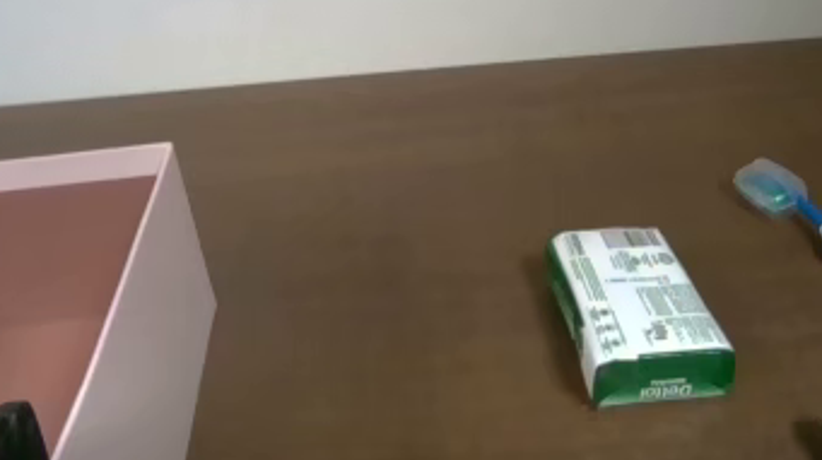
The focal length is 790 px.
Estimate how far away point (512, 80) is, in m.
0.598
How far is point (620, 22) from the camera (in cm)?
62.2
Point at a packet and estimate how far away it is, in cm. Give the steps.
Location: (637, 314)
Endpoints: (573, 337), (698, 294)
Apparent span = √((698 − 573)² + (337 − 294)²) = 132 px
Real span ≈ 5.7 cm
Depth = focal length × real span / apparent span = 790 × 5.7 / 132 = 34.1 cm
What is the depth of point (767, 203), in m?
0.417
